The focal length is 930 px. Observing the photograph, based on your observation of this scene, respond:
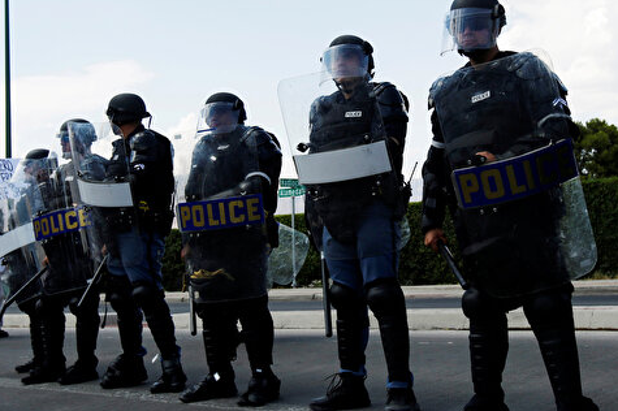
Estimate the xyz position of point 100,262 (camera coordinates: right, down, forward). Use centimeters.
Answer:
(-150, 40, 677)

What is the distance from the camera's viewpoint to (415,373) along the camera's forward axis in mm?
6357

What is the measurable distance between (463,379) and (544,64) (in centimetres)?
262

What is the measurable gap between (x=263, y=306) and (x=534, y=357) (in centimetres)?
221

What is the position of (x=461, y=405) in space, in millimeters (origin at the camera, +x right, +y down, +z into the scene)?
(824, 1076, 5076)

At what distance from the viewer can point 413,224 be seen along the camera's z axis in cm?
1961

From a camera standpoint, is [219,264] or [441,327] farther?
[441,327]

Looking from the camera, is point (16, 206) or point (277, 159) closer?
point (277, 159)

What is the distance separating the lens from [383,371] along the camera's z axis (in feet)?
21.3

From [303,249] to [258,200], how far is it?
1427 millimetres

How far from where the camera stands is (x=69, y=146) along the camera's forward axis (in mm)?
7066

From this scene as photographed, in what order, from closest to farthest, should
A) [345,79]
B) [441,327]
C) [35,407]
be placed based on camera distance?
1. [345,79]
2. [35,407]
3. [441,327]

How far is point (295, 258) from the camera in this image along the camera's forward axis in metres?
7.07

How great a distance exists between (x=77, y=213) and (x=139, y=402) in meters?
1.75

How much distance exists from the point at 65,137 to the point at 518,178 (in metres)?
4.26

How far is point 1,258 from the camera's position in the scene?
788cm

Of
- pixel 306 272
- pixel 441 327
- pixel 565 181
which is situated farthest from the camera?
pixel 306 272

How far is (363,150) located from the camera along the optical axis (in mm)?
4892

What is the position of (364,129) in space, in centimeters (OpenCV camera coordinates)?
(30, -41, 493)

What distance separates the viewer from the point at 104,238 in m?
6.57

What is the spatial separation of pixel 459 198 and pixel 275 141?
2098 mm

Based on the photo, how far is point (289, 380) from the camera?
6.52m

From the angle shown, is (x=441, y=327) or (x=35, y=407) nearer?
(x=35, y=407)
